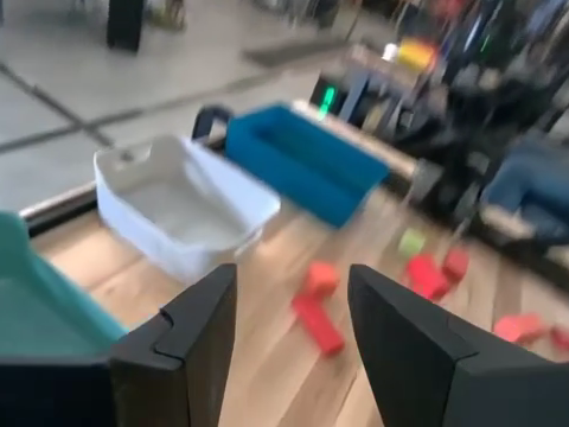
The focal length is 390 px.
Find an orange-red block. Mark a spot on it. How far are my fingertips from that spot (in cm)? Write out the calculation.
Where the fingertips would meet: pixel (300, 284), depth ≈ 11.0 cm
Orange-red block: pixel (307, 308), depth ≈ 44.6 cm
Ahead = object depth - fingertip depth = 44.6 - 11.0 = 33.6 cm
Right of the fingertips ≈ 4.0 cm
Down from the fingertips ≈ 8.7 cm
Total distance = √(ahead² + right² + down²) = √(33.6² + 4.0² + 8.7²) = 34.9 cm
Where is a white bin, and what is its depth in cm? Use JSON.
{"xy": [184, 205], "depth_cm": 52.6}
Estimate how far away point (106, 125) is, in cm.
221.1
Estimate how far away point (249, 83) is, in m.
3.365
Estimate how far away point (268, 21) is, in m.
5.226
